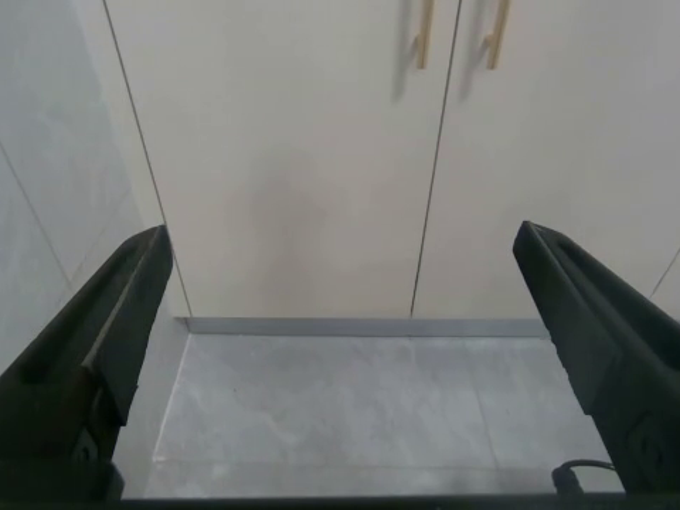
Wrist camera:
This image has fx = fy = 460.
> pixel (33, 299) further than 110 centimeters from cam
(Y/N)
N
> How far from the camera would you say the double-door cabinet seen at (327, 156) is? No need to be exact.
About 63 centimeters
> Between pixel (251, 313) and the double-door cabinet seen at (327, 156), what's the distance? No need to be exact.
About 34 centimeters
> Please verify whether the lens is less than 200 centimeters from pixel (373, 432). (Y/N)
Y
> In this picture, how far from the camera is pixel (309, 268)? No need to be exact.
About 76 centimeters
